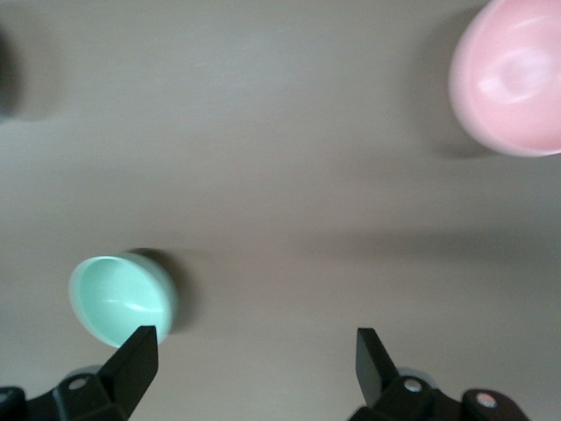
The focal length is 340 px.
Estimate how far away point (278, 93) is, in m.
0.362
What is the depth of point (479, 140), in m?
0.301
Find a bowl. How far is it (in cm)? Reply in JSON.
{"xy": [121, 293], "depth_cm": 46.5}
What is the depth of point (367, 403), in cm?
12.1
